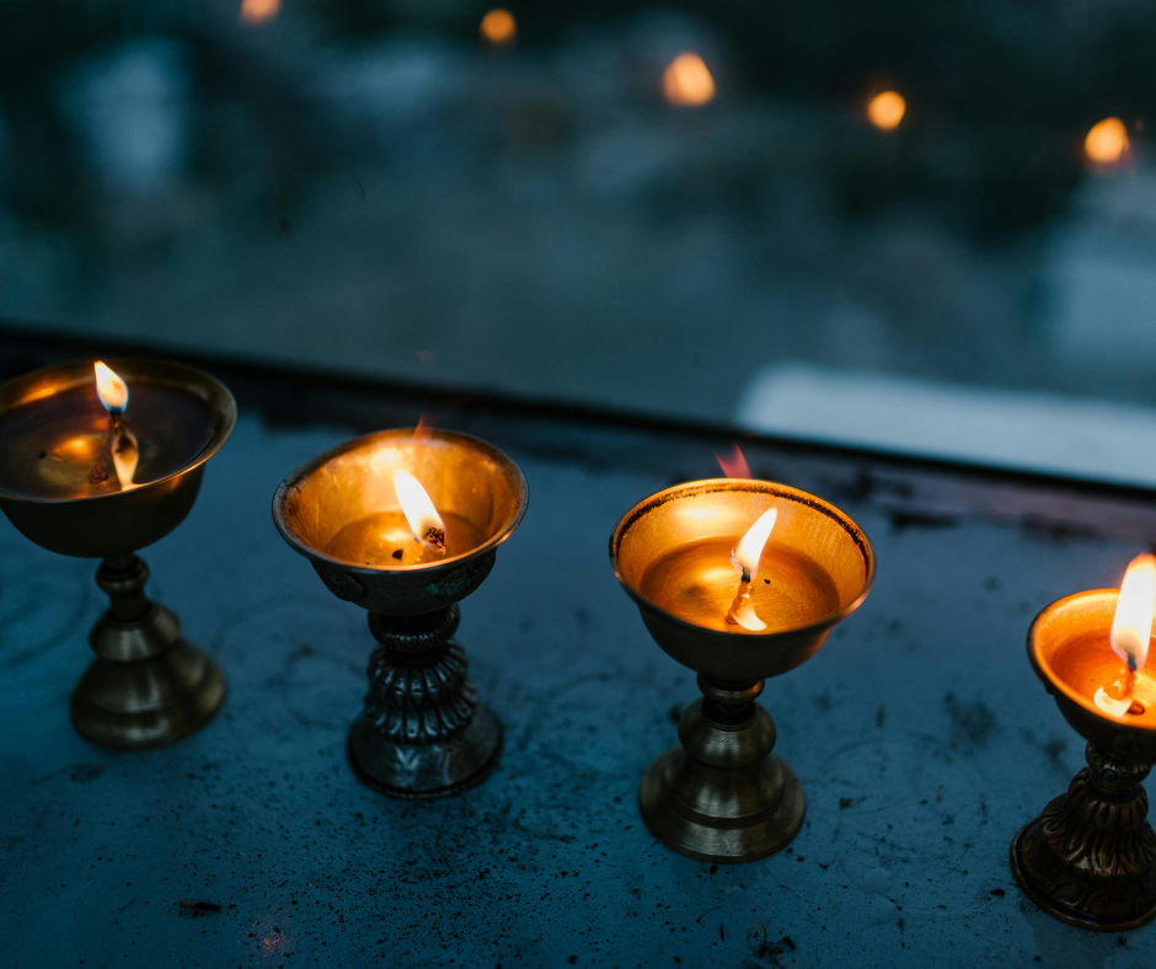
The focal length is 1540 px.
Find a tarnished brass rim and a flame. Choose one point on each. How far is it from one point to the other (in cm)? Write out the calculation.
Tarnished brass rim: at (760, 488), depth: about 40.2 cm
Flame: at (419, 512), depth: about 39.4 cm
Offset across the image: about 8.8 cm
Depth offset = 40.2 - 39.4 = 0.8 cm
Distance = sqrt(offset across the image^2 + depth offset^2) = sqrt(8.8^2 + 0.8^2) = 8.8 cm
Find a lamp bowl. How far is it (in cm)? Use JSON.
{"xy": [733, 520], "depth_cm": 40.7}
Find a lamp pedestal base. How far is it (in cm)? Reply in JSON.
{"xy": [422, 713], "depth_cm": 43.0}
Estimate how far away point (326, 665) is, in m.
0.469
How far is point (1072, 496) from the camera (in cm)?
53.1
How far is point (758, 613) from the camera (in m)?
0.391
